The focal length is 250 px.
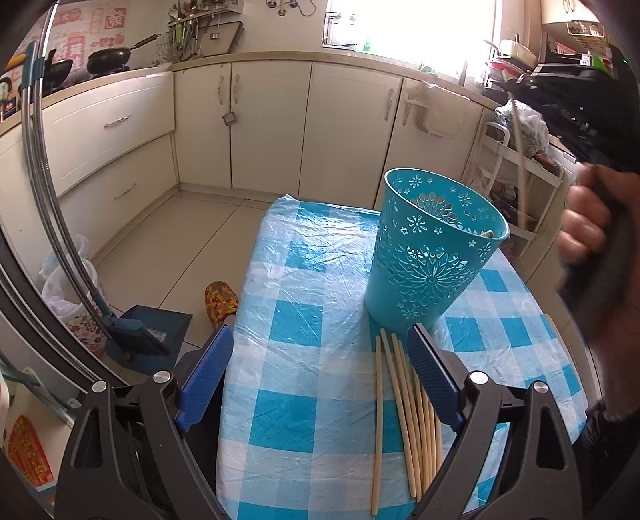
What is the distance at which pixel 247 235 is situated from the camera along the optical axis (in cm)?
105.8

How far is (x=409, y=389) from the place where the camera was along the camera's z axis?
0.21m

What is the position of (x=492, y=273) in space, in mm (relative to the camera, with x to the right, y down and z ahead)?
(324, 24, 376)

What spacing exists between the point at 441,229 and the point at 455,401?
0.443 feet

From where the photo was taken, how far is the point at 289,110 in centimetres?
91.3

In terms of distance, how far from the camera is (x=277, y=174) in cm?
113.2

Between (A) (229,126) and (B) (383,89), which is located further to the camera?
(A) (229,126)

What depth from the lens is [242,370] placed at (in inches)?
8.51

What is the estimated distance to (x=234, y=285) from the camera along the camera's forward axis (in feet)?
2.77

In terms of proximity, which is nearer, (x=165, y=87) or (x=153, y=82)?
(x=153, y=82)

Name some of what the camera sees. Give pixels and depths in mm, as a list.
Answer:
- slipper [220,304]: 639 mm
- teal perforated holder [432,248]: 183 mm
- blue-checked table [304,320]: 273 mm

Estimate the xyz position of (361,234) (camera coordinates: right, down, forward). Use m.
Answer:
(0.072, -0.043, 0.407)

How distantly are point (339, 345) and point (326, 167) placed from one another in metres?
0.96

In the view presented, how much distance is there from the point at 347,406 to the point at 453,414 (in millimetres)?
167

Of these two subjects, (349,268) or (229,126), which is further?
(229,126)

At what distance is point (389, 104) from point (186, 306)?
107.9cm

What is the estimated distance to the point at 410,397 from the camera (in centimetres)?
20.9

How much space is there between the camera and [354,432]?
182 mm
